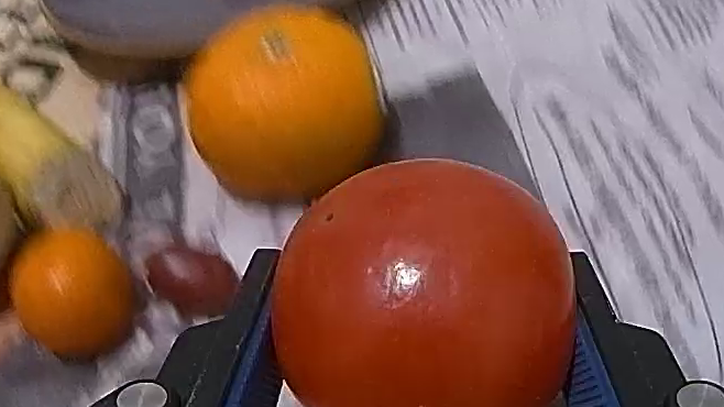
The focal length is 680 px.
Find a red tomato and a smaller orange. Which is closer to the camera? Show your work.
Red tomato: pixel (425, 283), depth: about 9.0 cm
Smaller orange: pixel (70, 288), depth: about 16.5 cm
Comparison: 9.0 < 16.5
Closer to the camera: red tomato
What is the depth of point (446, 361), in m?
0.087
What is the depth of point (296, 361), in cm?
9.4
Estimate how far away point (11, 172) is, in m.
0.196
